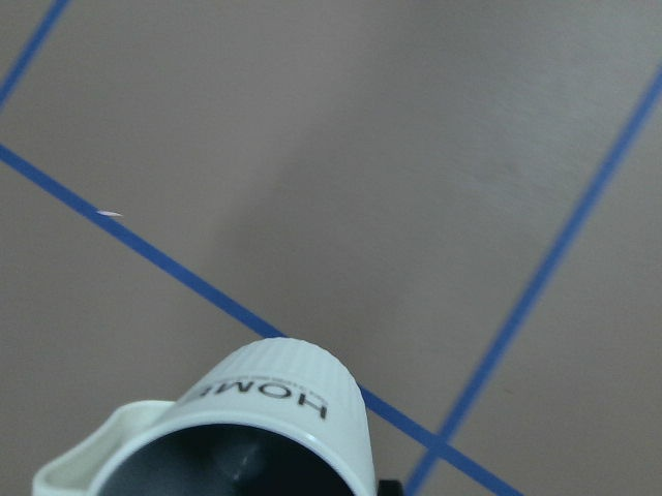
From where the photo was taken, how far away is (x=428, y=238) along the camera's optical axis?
32.8 centimetres

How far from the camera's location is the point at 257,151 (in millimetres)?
339

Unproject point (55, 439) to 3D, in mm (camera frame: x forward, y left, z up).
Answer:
(331, 192, -134)

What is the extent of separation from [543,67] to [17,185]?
0.385 meters

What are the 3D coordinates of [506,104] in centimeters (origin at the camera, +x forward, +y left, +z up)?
(33.2, -12.1, 9.9)

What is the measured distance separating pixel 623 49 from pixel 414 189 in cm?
17.5

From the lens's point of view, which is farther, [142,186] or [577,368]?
[142,186]

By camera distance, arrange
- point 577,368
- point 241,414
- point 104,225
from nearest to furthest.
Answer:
point 241,414, point 577,368, point 104,225

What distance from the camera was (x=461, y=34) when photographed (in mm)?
338

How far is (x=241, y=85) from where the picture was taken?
1.128 feet

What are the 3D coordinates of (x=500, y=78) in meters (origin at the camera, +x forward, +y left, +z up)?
(0.334, -0.117, 0.118)

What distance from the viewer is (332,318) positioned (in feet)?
1.073

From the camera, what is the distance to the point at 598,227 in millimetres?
322

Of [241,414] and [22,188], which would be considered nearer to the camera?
[241,414]

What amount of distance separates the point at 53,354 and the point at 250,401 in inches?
10.79

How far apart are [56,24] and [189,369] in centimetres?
27.5

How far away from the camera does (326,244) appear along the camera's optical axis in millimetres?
331

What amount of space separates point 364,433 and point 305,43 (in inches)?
11.15

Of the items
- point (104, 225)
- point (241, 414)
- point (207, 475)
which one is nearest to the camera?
point (241, 414)

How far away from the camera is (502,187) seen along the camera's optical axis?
1.075 ft

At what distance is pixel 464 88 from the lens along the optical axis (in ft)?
1.098

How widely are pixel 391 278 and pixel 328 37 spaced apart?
0.584 feet

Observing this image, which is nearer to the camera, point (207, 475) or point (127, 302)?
point (207, 475)
